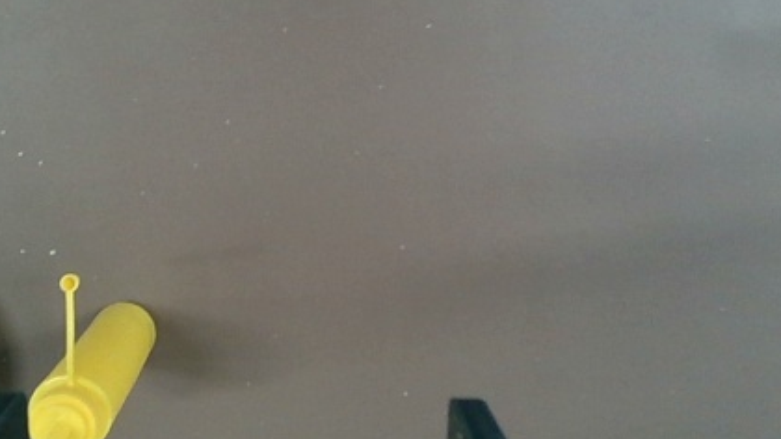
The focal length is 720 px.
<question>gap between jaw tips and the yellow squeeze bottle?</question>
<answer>approx. 0.278 m</answer>
